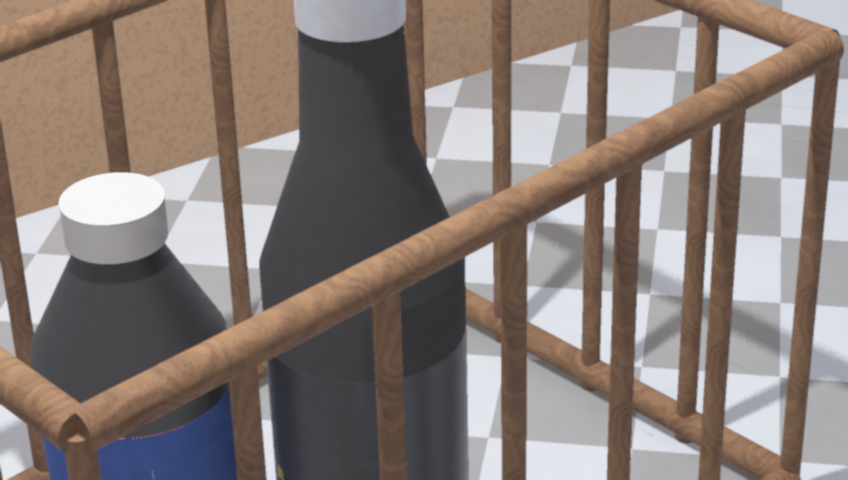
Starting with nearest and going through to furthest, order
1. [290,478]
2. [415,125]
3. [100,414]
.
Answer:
[100,414], [290,478], [415,125]

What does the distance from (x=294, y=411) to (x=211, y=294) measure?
249 mm

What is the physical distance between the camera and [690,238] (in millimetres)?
658

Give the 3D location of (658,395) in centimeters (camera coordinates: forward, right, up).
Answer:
(70.7, 8.7, -5.8)

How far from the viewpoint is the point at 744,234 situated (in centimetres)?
82.9

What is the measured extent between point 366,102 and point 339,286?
2.68 inches

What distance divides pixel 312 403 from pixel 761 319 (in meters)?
0.280

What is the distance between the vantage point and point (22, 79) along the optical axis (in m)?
0.829

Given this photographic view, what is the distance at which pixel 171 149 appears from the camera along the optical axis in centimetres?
88.8

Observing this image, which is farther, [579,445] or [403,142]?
[579,445]

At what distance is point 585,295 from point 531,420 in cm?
5.1

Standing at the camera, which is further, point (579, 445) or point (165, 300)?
point (579, 445)

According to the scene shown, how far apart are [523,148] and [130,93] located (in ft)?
0.608

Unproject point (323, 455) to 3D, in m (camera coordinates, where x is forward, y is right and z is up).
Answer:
(0.557, -0.029, -0.063)

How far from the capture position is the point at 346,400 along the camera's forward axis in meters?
0.544

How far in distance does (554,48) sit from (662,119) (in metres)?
0.464

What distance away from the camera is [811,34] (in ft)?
1.918

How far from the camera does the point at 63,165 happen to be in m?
0.859

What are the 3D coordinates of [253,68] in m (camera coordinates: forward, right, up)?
(0.894, -0.080, 0.080)

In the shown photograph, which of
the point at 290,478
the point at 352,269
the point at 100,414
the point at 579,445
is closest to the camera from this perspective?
the point at 100,414

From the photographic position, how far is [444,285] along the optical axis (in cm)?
53.9

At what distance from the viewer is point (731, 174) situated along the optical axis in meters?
0.569
